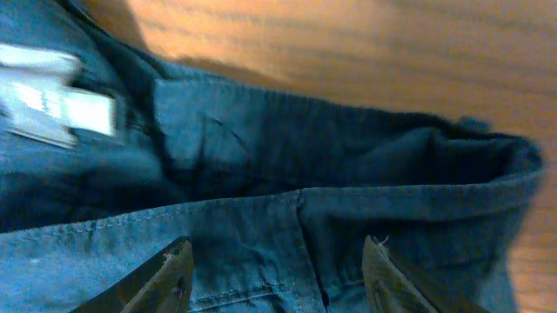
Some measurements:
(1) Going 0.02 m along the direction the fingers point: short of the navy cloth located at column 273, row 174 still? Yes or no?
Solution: Yes
